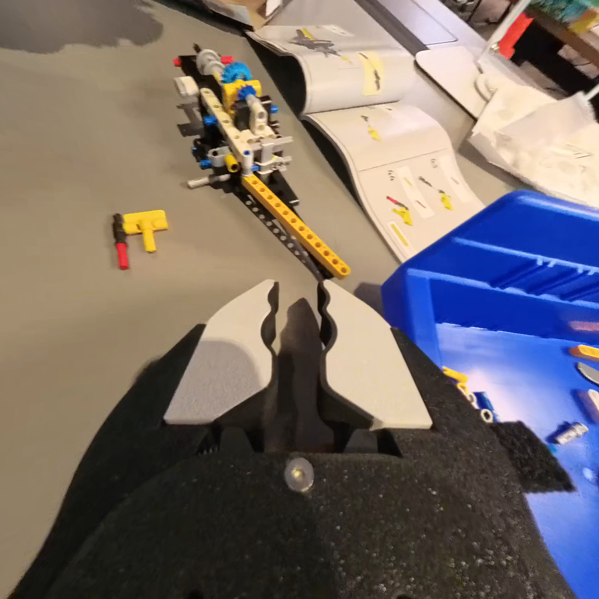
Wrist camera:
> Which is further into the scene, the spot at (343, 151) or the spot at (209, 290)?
The spot at (343, 151)
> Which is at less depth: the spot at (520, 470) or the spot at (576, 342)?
The spot at (520, 470)
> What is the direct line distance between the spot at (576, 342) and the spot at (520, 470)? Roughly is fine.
6 inches
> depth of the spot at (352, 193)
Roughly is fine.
9 inches
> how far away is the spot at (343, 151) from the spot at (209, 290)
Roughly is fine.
6 inches
